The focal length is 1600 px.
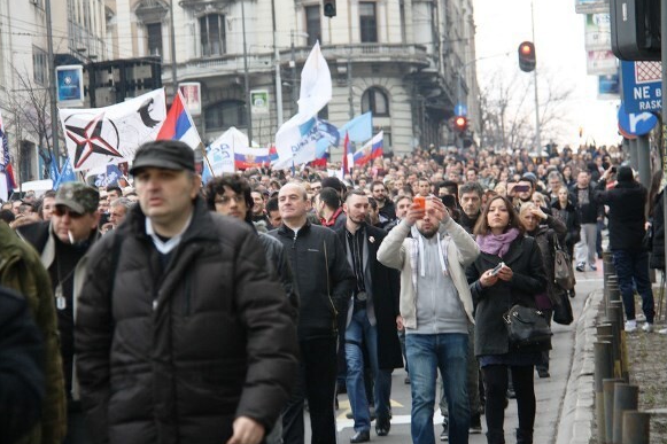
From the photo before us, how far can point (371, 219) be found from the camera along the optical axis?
1545 cm

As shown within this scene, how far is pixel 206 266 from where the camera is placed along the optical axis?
5.47 m

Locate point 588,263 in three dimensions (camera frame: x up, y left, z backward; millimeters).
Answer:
(-748, -4610, -28966)

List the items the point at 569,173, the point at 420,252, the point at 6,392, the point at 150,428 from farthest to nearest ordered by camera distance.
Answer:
the point at 569,173
the point at 420,252
the point at 150,428
the point at 6,392

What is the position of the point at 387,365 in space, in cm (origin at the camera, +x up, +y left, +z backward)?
(-108, -41, -1204)

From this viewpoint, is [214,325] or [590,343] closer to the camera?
[214,325]

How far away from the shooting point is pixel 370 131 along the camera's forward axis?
4893 cm

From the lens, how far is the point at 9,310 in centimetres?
393

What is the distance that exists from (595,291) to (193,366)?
1851 cm

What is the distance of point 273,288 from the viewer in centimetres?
553

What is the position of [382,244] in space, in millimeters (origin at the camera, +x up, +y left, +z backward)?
(-145, -312, -10103)

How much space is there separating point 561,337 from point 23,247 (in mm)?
13465

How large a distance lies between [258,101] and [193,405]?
57.4 m

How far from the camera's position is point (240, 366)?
547 cm

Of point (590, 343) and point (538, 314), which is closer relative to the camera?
point (538, 314)

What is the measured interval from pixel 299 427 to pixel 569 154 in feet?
155

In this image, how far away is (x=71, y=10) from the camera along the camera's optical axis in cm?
6916

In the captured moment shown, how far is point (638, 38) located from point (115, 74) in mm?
20247

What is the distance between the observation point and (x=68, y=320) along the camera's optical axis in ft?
23.3

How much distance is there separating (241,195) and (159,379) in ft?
9.85

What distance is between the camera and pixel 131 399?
5.40 m

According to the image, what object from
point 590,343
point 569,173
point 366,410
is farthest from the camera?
point 569,173

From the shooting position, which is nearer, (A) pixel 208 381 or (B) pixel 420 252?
(A) pixel 208 381
